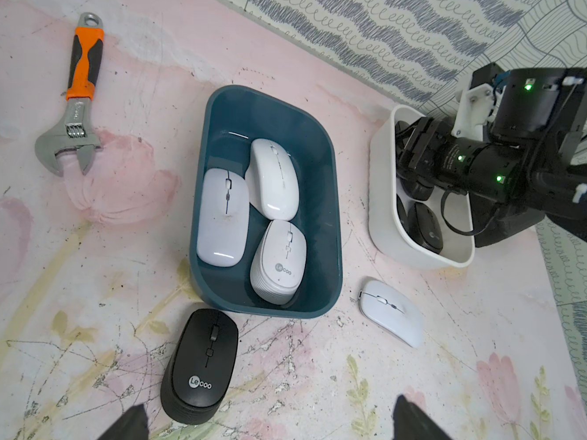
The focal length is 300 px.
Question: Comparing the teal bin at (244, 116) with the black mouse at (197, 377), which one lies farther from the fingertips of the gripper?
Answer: teal bin

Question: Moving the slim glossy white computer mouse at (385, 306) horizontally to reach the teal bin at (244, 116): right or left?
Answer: left

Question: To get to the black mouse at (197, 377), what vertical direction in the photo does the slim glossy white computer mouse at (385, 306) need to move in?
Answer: down

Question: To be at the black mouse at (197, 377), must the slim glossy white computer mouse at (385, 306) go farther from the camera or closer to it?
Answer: closer

